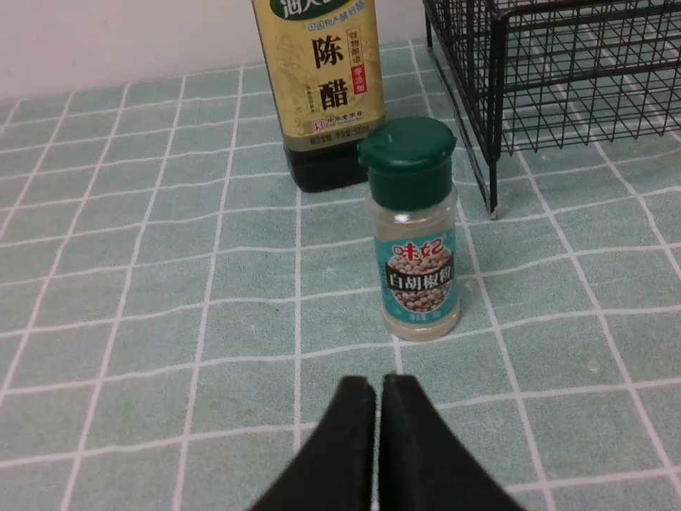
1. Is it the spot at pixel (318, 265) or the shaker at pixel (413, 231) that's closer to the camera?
The shaker at pixel (413, 231)
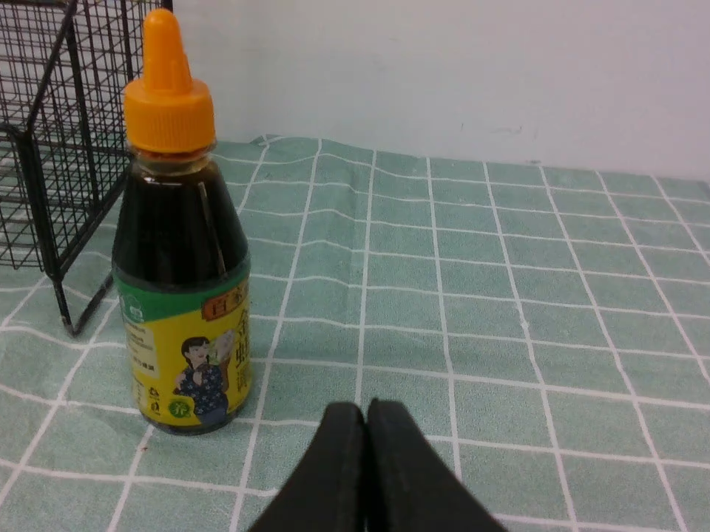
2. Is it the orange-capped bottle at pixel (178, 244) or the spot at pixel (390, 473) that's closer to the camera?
The spot at pixel (390, 473)
